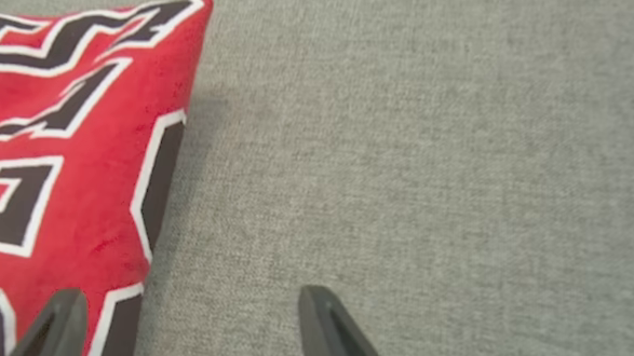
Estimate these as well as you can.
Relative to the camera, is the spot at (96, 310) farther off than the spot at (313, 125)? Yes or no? no
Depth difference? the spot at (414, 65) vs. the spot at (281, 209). ~3.4 cm
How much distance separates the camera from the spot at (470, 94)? ~17.4 cm
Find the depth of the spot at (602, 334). ~12.9 cm
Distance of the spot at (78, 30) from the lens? ~14.8 cm
